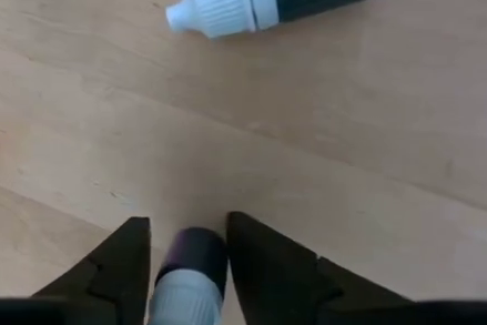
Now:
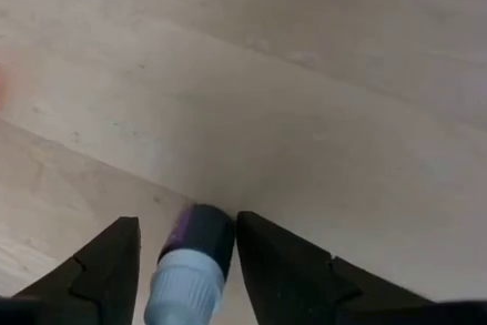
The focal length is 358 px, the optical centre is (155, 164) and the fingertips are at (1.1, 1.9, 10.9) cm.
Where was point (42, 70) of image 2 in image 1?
[26, 136]
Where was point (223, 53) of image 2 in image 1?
[193, 124]
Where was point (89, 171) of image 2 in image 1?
[72, 229]
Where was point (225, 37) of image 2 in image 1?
[194, 109]
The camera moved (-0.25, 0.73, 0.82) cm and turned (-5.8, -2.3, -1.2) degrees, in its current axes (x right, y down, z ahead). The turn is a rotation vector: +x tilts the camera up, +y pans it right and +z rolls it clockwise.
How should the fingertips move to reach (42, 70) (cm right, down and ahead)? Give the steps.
Match in image 1: (26, 136)
Lens distortion: small
With the camera's turn undone = (26, 136) rotated by (5.8, 2.3, 1.2) degrees = (41, 97)
Shift in y = 97 − 70 = 27 px
Pixels from centre = 97 − 164 = -67 px
Depth = (focal length × move down − pixels from centre × move ahead) / shift = (358 × 0.73 − (-67) × 0.82) / 27 = (261.34 − (-54.94)) / 27 = 316.28 / 27 = 11.7 cm
Right of the camera = (x − centre x) × depth / focal length = (42 − 155) × 11.7 / 358 = -3.7 cm
Down from the camera = (y − centre y) × depth / focal length = (70 − 164) × 11.7 / 358 = -3.1 cm
Offset = (right, down, depth) − fingertips = (-3.7, -3.1, 11.7) − (1.1, 1.9, 10.9) = (-4.8, -5.0, 0.8) cm
Between the fingers? no
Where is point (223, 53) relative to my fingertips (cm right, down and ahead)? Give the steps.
Match in image 1: (193, 124)
Lens distortion: small
With the camera's turn undone = (193, 124) rotated by (5.8, 2.3, 1.2) degrees = (210, 87)
Shift in y = 87 − 53 = 34 px
Pixels from centre = 87 − 164 = -77 px
Depth = (focal length × move down − pixels from centre × move ahead) / shift = (358 × 0.73 − (-77) × 0.82) / 34 = (261.34 − (-63.14)) / 34 = 324.48 / 34 = 9.5 cm
Right of the camera = (x − centre x) × depth / focal length = (223 − 155) × 9.5 / 358 = 1.8 cm
Down from the camera = (y − centre y) × depth / focal length = (53 − 164) × 9.5 / 358 = -2.9 cm
Offset = (right, down, depth) − fingertips = (1.8, -2.9, 9.5) − (1.1, 1.9, 10.9) = (0.7, -4.8, -1.4) cm
Between the fingers? no
